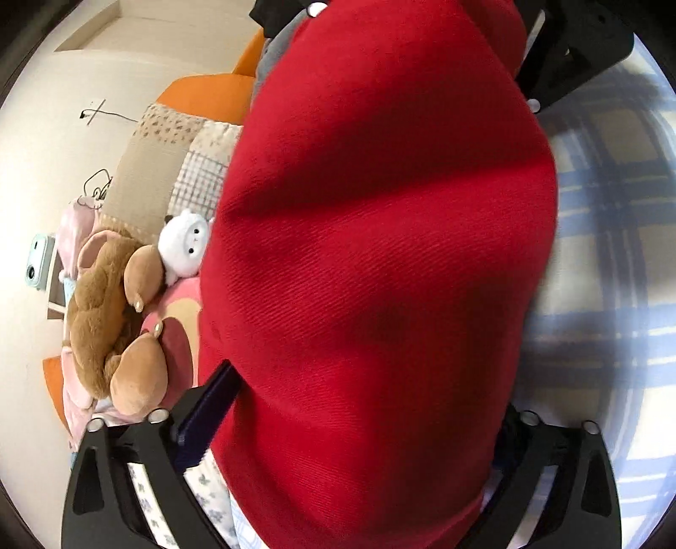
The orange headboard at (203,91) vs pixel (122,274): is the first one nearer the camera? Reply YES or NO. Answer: NO.
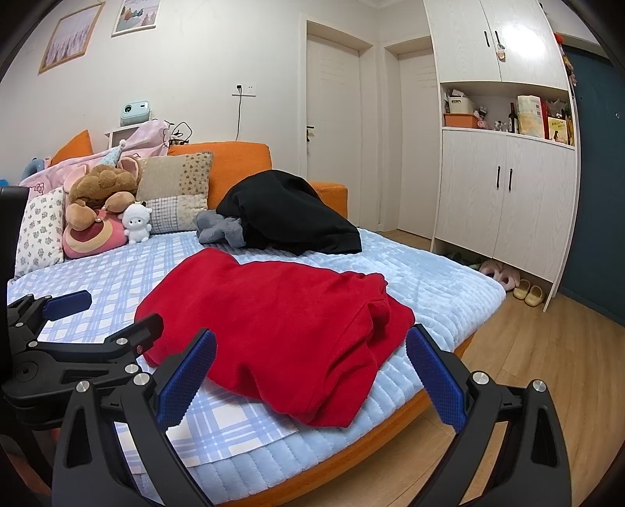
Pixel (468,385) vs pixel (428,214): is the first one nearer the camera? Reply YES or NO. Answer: YES.
